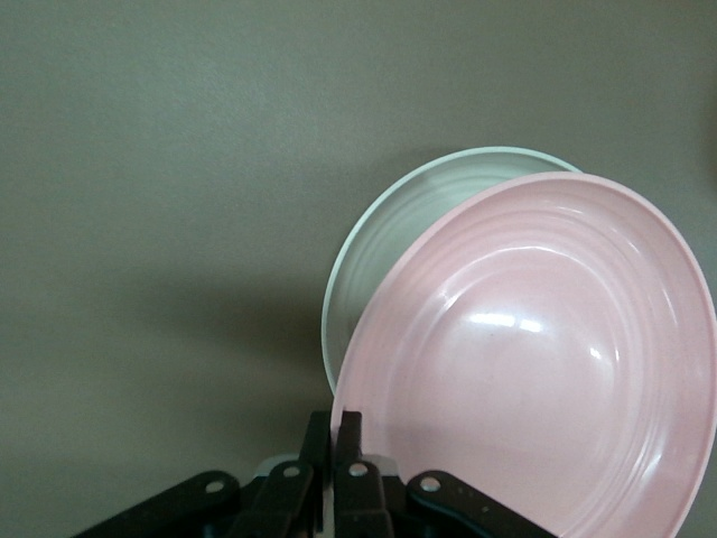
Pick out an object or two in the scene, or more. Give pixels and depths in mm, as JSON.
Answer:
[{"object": "pink plate", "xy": [537, 358], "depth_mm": 181}, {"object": "beige plate", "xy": [415, 213], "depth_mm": 241}]

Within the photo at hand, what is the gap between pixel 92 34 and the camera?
0.22 m

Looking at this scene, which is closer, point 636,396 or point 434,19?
point 636,396

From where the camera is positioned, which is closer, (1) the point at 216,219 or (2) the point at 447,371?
(2) the point at 447,371

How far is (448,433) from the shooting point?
0.17 m

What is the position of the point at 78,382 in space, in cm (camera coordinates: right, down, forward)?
(-15.6, 6.0, 23.7)

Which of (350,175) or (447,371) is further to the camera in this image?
(350,175)

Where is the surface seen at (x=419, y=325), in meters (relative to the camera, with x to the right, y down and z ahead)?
(0.021, 0.019, 0.162)

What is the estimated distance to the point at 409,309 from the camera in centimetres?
15.7

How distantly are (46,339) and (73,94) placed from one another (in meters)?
0.13

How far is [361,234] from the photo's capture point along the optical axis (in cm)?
23.5

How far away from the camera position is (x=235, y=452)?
0.841 ft

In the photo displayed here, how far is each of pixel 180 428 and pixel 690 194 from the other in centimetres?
35.2

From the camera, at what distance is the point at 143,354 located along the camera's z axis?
240 millimetres

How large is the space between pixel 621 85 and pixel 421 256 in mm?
213

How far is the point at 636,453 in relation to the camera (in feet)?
0.64

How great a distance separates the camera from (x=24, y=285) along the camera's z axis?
226mm

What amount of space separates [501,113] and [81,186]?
0.24 meters
